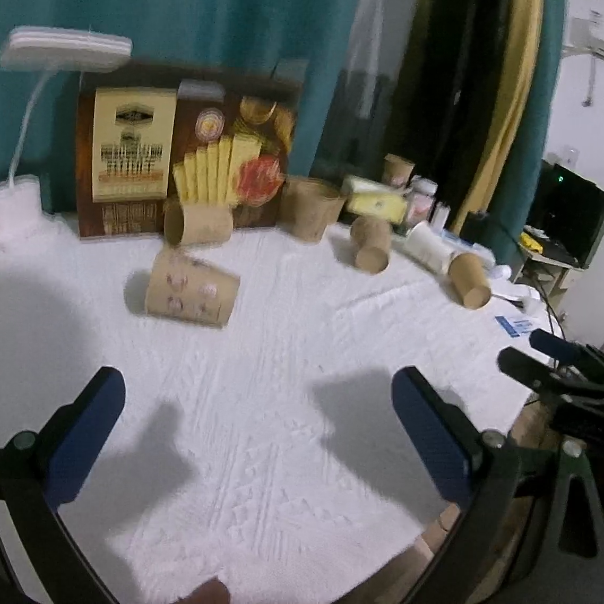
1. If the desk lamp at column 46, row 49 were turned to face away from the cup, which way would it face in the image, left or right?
left
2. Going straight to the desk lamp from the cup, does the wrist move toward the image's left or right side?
left
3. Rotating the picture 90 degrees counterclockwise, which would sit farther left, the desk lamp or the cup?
the desk lamp
